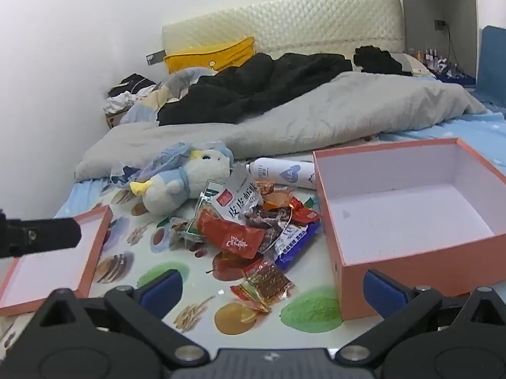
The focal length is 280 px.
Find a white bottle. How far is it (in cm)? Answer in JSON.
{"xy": [288, 172], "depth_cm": 64.0}
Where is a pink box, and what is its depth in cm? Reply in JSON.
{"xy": [417, 211], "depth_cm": 52.3}
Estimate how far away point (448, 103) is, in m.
0.79
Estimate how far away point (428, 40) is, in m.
1.72
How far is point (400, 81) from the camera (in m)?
0.90
